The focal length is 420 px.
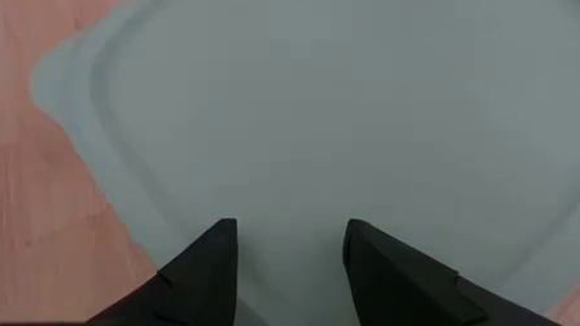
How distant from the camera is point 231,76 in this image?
153 mm

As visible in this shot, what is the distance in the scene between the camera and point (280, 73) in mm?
152

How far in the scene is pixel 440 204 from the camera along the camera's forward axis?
13.0 centimetres

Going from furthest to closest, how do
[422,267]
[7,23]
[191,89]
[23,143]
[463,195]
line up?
[7,23] → [23,143] → [191,89] → [463,195] → [422,267]

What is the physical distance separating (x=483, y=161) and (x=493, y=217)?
0.02 metres

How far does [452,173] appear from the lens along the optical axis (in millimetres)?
134

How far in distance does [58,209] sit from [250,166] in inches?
4.21

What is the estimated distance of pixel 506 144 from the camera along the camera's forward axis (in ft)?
0.45

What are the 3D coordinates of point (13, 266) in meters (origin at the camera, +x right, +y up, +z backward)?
(-0.123, -0.046, -0.173)

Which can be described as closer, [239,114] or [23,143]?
[239,114]

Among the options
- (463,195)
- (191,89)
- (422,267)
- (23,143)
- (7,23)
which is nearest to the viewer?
(422,267)

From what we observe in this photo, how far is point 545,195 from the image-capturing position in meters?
0.13

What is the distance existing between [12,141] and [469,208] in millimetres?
207

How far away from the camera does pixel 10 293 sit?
0.17 meters

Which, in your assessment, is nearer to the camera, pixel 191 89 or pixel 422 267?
pixel 422 267

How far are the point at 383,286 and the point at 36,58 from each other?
222 millimetres

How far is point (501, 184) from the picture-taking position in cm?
13.3

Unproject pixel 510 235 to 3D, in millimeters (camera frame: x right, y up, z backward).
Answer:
(64, -21, -128)

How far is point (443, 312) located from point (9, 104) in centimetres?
22.8

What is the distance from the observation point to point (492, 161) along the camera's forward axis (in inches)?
5.33

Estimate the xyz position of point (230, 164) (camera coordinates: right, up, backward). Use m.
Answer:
(-0.020, -0.001, -0.137)

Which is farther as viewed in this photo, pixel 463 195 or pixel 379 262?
pixel 463 195
